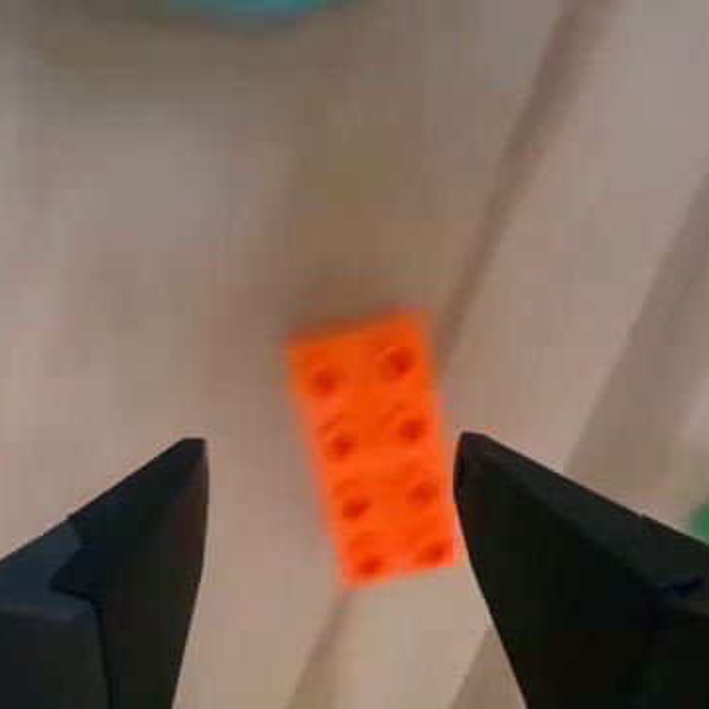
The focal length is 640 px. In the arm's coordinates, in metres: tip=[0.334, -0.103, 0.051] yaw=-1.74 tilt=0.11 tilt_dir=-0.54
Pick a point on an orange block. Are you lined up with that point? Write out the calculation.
Orange block: pixel (373, 451)
Going straight down, the gripper lands at: (310, 413)
Error right in the picture: about 0.014 m
Error up in the picture: about -0.009 m
Picture right, in the arm's axes = (cos(yaw), sin(yaw)) = (cos(-1.74), sin(-1.74)) = (-0.168, -0.986)
Picture up, in the arm's axes = (-sin(yaw), cos(yaw)) = (0.986, -0.168)
Move = error right * picture right + error up * picture up = 0.014 * (-0.168, -0.986) + (-0.009) * (0.986, -0.168) = (-0.011, -0.012) m
New position = tip + move = (0.334, -0.103) + (-0.011, -0.012) = (0.323, -0.115) m
Length of the move = sqrt((-0.011)^2 + (-0.012)^2) = 0.016 m
Lined up (within 0.02 m)? 0.016 < 0.02, so yes
